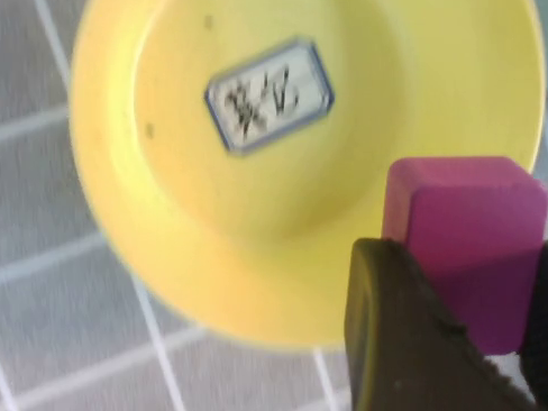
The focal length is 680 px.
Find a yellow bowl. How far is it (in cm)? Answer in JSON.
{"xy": [291, 33], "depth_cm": 20.5}
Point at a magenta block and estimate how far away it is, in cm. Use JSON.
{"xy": [468, 216], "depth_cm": 10.9}
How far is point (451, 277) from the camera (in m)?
0.112
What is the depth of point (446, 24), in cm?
19.2
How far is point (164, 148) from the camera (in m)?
0.204
